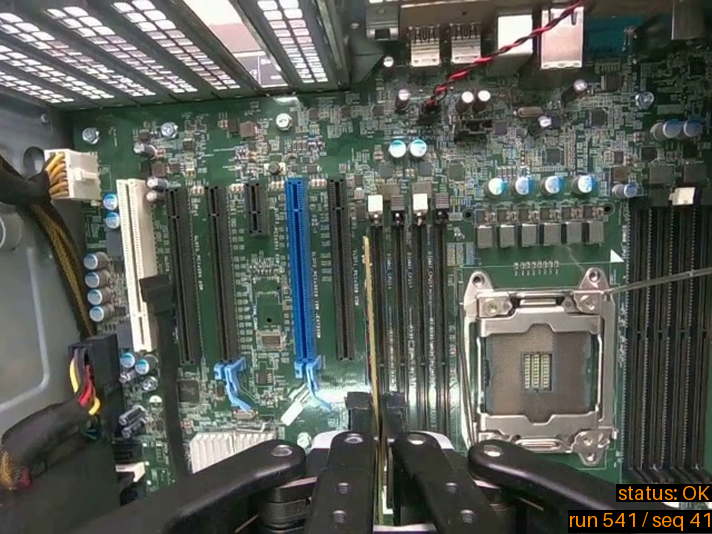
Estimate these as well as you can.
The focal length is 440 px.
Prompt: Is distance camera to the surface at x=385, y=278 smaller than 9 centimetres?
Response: no

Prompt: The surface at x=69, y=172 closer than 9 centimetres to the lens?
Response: no

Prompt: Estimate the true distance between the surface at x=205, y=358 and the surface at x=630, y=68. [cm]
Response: 25.5 centimetres

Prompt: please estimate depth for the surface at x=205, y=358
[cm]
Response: 23.4 centimetres

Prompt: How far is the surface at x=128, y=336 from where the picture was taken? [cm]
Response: 23.1 centimetres

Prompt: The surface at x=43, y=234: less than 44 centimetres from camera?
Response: yes

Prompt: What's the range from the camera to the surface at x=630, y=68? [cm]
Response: 20.3 centimetres

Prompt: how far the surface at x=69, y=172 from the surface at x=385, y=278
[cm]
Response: 15.8 centimetres

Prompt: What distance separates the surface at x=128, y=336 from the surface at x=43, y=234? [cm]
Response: 6.4 centimetres

